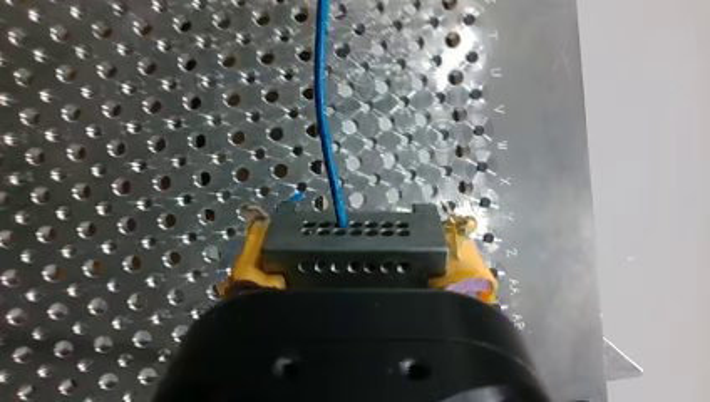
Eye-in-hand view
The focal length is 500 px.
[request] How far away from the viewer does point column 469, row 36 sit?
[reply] It's 11 inches away.
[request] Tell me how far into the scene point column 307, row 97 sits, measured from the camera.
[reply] Somewhere near 11 inches.
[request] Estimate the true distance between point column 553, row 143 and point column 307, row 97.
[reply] About 6 inches, straight-line.
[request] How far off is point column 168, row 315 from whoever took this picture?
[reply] Approximately 11 inches.
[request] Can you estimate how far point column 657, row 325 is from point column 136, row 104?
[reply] About 13 inches.
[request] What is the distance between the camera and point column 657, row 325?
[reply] Point column 657, row 325 sits about 13 inches away.
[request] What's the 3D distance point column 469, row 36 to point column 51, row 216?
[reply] Around 10 inches.
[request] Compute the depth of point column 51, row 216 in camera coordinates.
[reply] Looks like 10 inches.
